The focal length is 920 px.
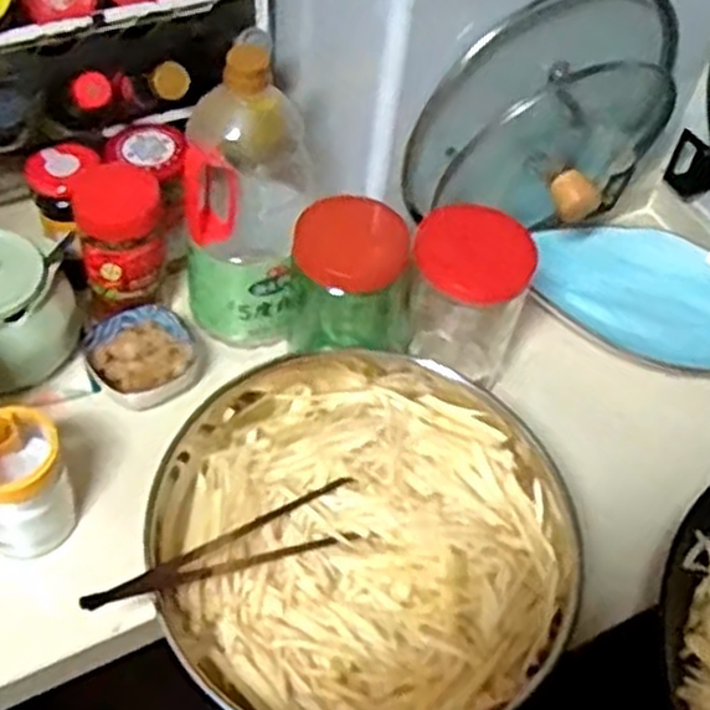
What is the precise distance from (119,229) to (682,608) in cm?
51.9

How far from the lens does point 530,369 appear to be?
0.88 meters

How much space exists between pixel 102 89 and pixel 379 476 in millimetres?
392

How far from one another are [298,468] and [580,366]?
1.041 ft

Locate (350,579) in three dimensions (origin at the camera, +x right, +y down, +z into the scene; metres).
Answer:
(-0.004, 0.161, 0.699)

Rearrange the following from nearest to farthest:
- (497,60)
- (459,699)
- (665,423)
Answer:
1. (459,699)
2. (497,60)
3. (665,423)

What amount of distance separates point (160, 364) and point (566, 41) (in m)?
0.45

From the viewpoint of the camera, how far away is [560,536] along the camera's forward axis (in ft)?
2.38

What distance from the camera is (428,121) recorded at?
2.490 ft

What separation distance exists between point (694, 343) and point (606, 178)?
0.18 m

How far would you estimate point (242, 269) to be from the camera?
811 millimetres

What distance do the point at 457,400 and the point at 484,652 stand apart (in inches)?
8.14

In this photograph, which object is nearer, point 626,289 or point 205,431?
point 205,431

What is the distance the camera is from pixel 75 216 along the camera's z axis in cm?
79.2

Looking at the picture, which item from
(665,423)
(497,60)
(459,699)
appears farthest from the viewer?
(665,423)

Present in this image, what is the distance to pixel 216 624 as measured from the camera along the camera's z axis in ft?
2.29

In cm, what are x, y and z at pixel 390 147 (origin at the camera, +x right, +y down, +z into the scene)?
(3.0, -17.7, 76.8)

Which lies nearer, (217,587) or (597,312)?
(217,587)

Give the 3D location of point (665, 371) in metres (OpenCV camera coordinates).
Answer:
(0.301, 0.013, 0.915)

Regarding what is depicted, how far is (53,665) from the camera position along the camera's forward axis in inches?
27.32

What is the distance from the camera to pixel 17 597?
0.69 m

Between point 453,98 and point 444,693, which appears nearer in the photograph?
point 444,693

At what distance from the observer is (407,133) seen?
75.8 cm
